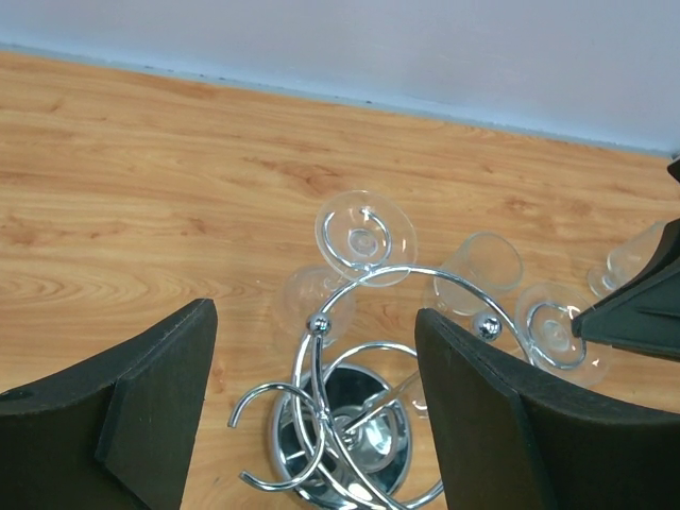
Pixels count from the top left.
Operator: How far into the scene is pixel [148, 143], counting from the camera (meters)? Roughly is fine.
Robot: 0.57 m
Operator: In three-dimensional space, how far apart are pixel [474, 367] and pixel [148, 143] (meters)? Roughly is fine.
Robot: 0.57 m
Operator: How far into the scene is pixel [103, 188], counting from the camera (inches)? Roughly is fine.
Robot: 21 in
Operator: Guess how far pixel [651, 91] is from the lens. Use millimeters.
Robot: 761 mm
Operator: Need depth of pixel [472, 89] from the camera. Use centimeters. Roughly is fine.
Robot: 73 cm
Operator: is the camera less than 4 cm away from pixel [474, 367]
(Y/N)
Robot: N
